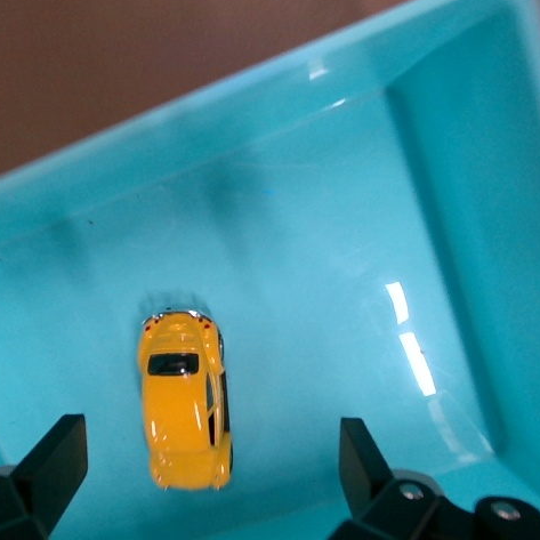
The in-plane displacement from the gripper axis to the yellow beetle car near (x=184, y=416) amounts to 0.020 metres left and 0.024 metres down.
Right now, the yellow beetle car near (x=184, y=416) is 0.069 metres from the gripper tips.
